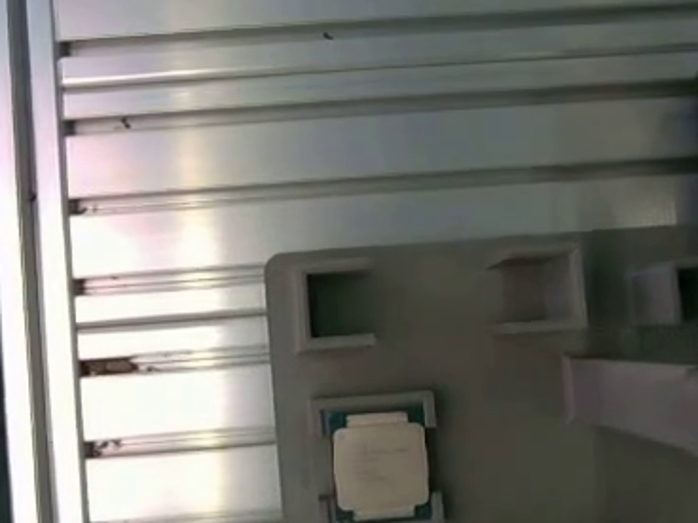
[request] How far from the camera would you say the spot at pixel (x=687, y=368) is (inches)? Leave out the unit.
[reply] 9.9
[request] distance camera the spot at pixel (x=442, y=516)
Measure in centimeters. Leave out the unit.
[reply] 34.4
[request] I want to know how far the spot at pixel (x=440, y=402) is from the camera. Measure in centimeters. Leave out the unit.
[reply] 36.1
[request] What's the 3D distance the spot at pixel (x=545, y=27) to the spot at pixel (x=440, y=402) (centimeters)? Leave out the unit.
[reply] 19.6
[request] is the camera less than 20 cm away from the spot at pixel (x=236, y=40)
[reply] no
